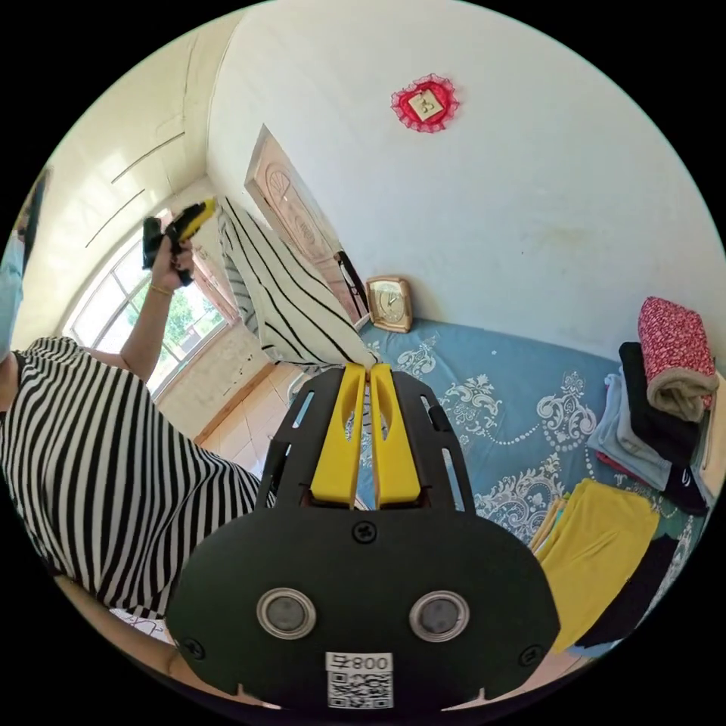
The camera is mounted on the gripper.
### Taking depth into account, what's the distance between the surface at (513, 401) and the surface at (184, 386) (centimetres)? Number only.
385.0

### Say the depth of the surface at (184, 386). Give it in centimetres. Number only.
262.0

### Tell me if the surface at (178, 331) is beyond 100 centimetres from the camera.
yes

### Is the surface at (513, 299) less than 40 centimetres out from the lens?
no

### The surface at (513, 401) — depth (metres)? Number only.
0.647

